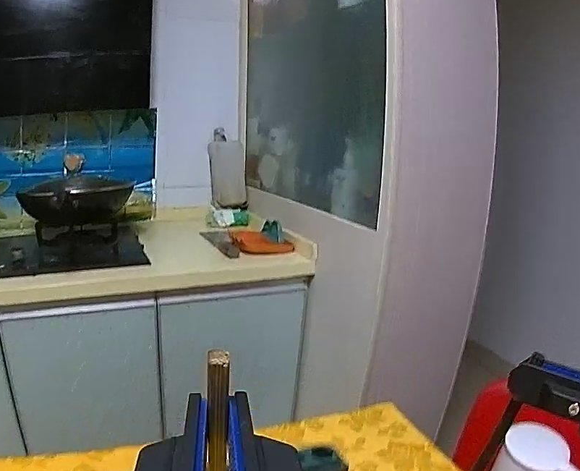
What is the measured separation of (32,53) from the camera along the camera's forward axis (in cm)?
106.2

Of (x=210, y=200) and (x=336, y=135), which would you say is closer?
(x=336, y=135)

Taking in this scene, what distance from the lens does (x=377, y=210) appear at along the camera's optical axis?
2.928 ft

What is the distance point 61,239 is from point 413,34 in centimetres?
100.6

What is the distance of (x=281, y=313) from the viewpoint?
111.5 centimetres

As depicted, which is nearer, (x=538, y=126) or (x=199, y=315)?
(x=199, y=315)

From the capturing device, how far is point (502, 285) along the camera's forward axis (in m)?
2.152

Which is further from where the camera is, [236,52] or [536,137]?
[536,137]

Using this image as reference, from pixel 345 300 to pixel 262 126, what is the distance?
67.3cm

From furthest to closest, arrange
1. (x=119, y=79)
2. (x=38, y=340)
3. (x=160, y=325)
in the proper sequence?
(x=119, y=79) > (x=160, y=325) > (x=38, y=340)

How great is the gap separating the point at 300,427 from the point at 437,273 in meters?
0.491

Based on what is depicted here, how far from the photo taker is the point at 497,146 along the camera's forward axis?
83.61 inches

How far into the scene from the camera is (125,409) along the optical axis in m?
0.981

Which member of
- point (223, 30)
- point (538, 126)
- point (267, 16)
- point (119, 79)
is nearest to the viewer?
point (119, 79)

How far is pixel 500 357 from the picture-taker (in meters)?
2.164

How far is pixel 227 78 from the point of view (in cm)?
148.6

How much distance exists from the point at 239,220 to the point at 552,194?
1509 mm

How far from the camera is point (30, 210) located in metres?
0.982

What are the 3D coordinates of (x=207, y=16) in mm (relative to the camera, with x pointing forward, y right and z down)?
(1404, -253, -771)

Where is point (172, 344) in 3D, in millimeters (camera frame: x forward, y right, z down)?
(997, -274, 255)

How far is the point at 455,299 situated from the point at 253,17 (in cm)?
108.4

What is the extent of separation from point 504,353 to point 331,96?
1774 mm

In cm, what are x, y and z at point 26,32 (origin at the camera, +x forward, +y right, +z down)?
(103.5, -72.1, -62.7)
